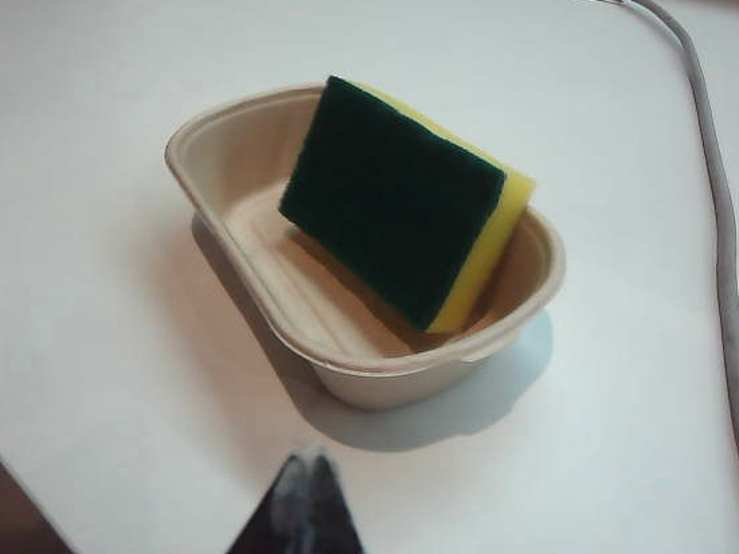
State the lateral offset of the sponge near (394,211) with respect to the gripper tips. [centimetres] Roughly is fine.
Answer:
Right: 2cm.
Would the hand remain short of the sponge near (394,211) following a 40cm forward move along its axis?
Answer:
No.
